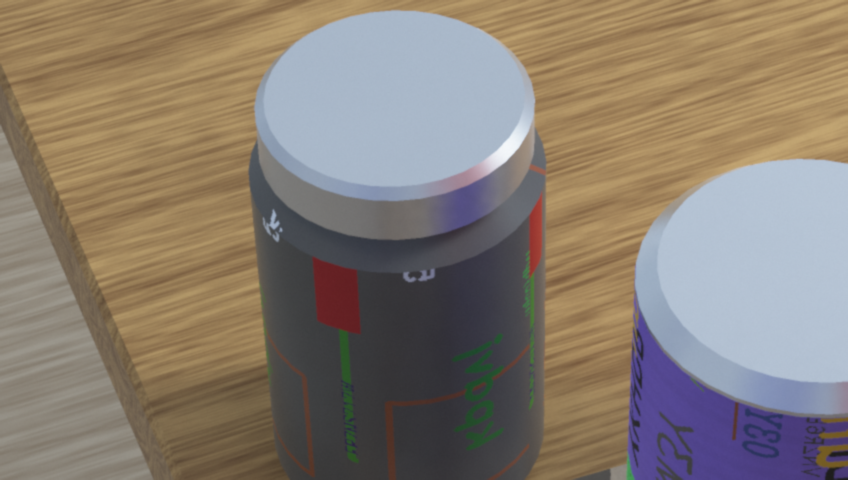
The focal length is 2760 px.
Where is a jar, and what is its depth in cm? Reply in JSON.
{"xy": [401, 252], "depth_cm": 56.0}
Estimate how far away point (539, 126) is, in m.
0.72
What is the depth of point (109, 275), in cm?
68.7
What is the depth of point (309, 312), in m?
0.58
